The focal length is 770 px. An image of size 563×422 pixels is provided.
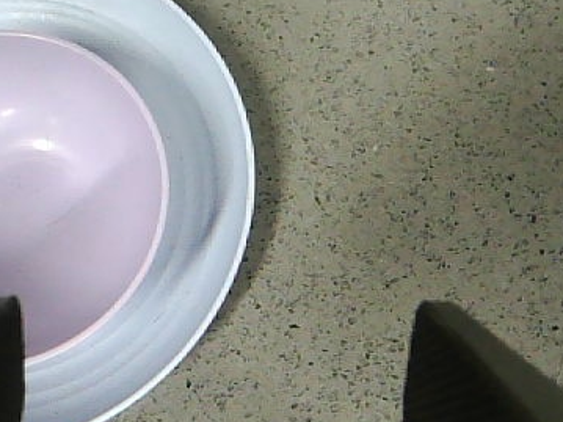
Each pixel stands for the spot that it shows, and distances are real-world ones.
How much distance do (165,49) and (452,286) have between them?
169 mm

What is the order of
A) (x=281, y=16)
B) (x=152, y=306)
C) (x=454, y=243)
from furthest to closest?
(x=281, y=16), (x=454, y=243), (x=152, y=306)

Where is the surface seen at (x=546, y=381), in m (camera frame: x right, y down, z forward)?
(0.031, 0.020, 0.097)

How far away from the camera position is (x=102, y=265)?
325 mm

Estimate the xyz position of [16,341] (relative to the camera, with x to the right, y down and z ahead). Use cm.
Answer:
(-3.7, 1.8, 10.9)

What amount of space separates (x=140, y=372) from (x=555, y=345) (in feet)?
0.587

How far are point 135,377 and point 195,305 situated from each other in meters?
0.038

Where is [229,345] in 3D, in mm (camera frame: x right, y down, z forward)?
(-23, 58, 342)

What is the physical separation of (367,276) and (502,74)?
0.405ft

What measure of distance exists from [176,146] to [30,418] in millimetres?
131

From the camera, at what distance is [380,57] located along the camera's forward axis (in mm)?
387

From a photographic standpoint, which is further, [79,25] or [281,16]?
[281,16]

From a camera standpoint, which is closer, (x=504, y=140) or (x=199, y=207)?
(x=199, y=207)

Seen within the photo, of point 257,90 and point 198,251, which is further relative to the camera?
point 257,90

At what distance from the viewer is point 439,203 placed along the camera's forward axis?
1.205 feet

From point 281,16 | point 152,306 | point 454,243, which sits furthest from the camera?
point 281,16

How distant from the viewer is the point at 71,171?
34.6 centimetres

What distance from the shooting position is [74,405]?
31.2cm

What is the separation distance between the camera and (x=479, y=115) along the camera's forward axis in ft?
1.251

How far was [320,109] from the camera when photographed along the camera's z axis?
1.235 feet

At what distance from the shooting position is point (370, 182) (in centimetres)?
36.7

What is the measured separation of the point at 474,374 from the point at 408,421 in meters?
0.029

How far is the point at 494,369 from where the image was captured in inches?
3.88
